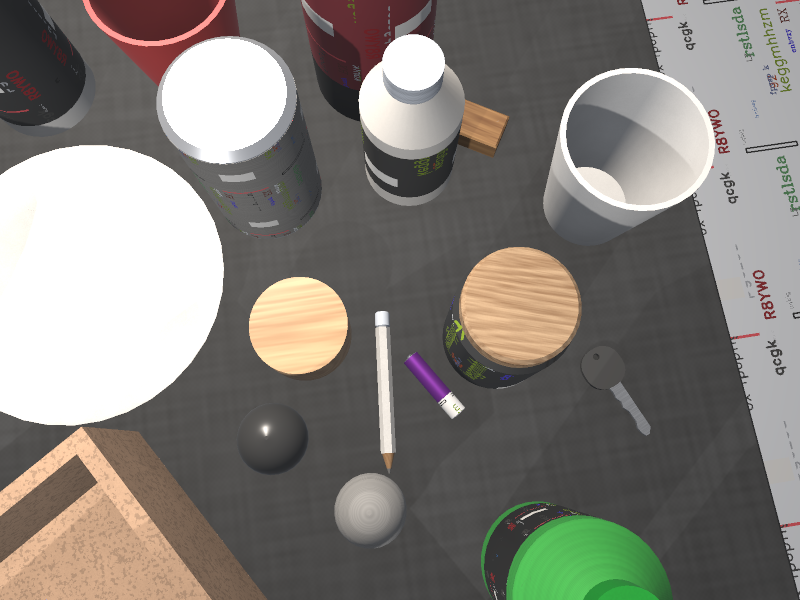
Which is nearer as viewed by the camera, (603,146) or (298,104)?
(298,104)

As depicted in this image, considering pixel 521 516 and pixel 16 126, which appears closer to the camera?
pixel 521 516

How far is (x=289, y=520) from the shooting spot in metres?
0.394

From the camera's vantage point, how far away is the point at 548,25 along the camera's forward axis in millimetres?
466

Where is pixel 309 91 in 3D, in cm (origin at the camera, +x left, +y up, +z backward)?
(6.0, 13.8, -45.4)

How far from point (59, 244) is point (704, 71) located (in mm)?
1163

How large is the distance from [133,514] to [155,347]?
0.369ft

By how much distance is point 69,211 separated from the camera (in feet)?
1.407

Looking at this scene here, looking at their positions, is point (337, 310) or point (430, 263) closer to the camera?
point (337, 310)

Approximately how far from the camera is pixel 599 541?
27.9cm

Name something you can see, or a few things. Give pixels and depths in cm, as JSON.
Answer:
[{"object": "pencil", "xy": [385, 388], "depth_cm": 40.3}, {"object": "battery", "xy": [434, 385], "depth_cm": 40.1}]

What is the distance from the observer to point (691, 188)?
0.338 m

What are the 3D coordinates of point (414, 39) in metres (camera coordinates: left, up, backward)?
(-0.007, 0.125, -0.329)

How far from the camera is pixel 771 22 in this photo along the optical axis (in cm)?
124.7

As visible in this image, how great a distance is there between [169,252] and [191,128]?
0.418 feet

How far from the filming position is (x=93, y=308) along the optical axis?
0.416m

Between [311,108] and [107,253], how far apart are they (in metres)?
0.159

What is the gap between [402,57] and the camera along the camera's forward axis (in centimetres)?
32.7
